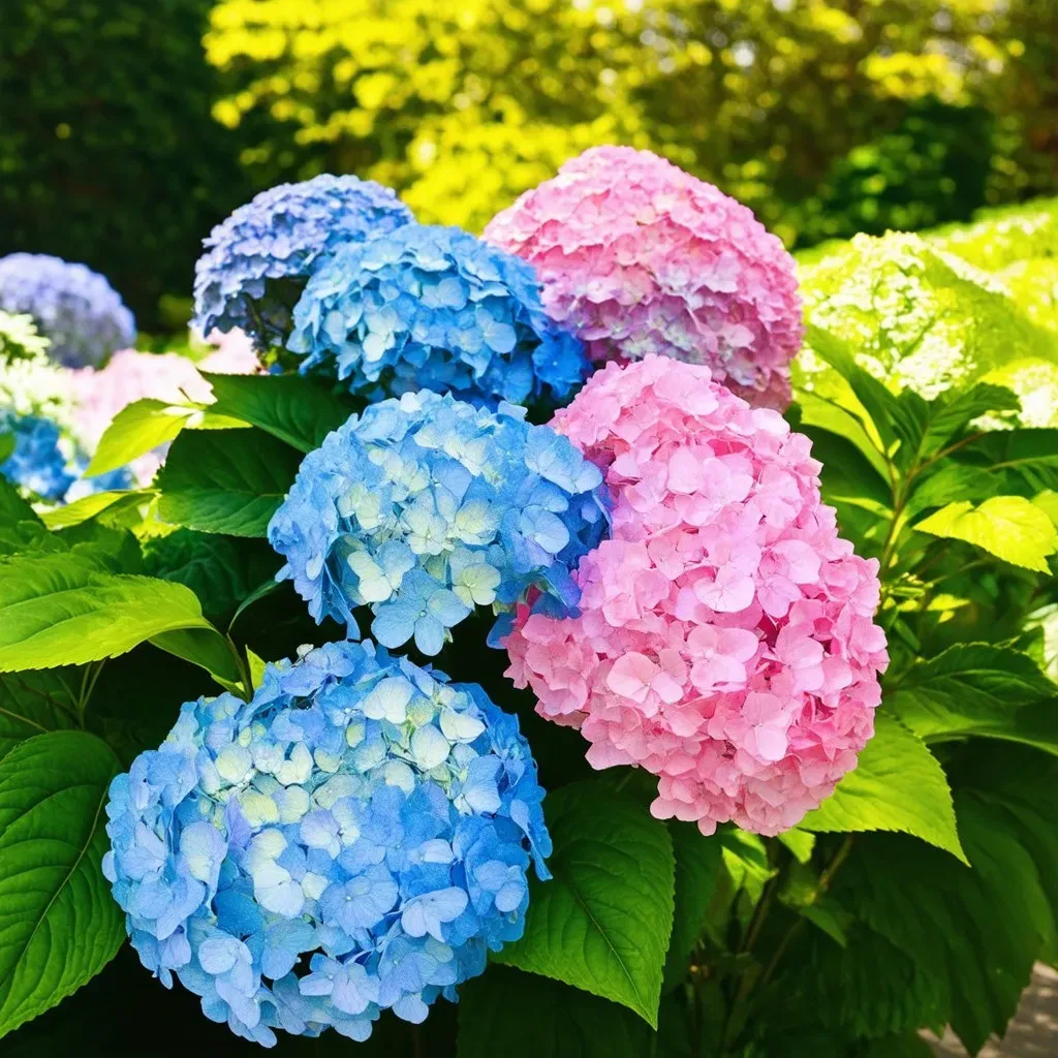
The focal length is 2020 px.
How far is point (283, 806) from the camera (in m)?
0.815
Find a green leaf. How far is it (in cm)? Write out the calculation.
Position in the image: (601, 900)
Edges: (601, 784), (603, 998)
Size in pixels = sqrt((603 - 601)^2 + (998 - 784)^2) = 214 px
Real size: about 9.2 cm
Depth = focal length * real size / size in pixels = 2020 * 9.2 / 214 = 86.8 cm
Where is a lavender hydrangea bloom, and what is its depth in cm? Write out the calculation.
Position in the image: (328, 845)
Edges: (125, 909), (534, 779)
Size in pixels = sqrt((534 - 125)^2 + (909 - 779)^2) = 429 px
Real size: about 17.3 cm
Depth = focal length * real size / size in pixels = 2020 * 17.3 / 429 = 81.5 cm
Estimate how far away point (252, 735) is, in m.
0.835
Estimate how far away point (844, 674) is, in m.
0.847
